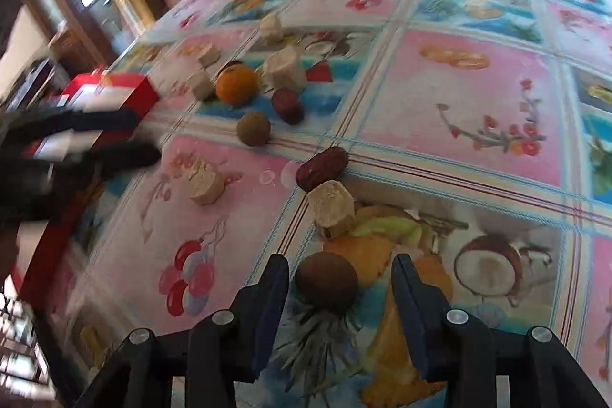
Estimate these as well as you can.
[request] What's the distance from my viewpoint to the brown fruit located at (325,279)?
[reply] 118 millimeters
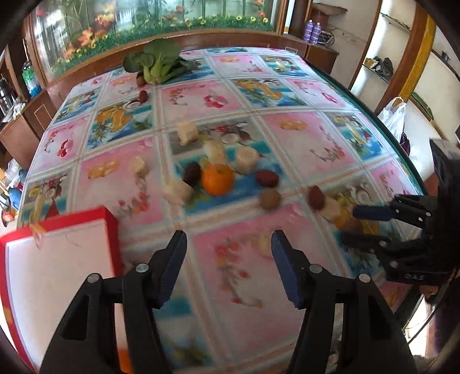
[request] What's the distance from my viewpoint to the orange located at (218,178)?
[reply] 167 millimeters
